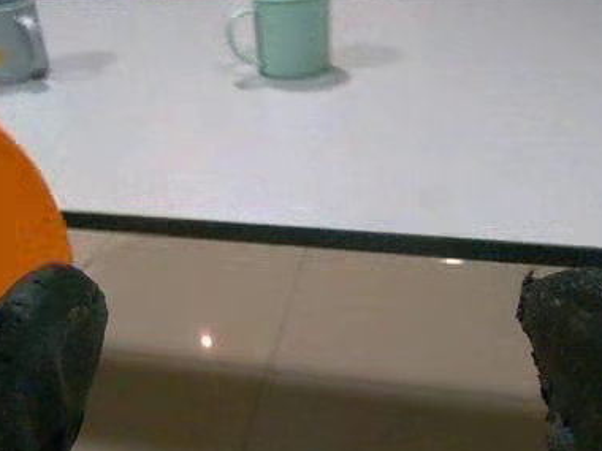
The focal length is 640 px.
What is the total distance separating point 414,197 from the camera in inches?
16.30

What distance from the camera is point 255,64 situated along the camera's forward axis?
2.097ft

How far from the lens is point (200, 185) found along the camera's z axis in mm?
442

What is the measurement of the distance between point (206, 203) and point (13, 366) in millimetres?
354

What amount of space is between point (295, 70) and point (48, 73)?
0.886ft

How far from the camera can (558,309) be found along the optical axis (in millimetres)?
90

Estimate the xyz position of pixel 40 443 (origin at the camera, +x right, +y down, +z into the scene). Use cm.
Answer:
(-2.9, 2.5, 7.0)

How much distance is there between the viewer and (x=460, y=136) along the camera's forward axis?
489 mm

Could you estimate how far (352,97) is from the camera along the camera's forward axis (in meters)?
0.575

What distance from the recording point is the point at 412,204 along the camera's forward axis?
0.406 meters

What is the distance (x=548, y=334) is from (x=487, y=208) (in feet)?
1.036

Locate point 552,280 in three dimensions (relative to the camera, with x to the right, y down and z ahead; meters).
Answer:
(0.036, 0.008, 0.095)

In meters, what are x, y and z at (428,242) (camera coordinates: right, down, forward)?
(0.074, 0.010, 0.380)

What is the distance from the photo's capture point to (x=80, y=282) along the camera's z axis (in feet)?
0.299

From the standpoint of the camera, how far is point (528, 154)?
0.456 m
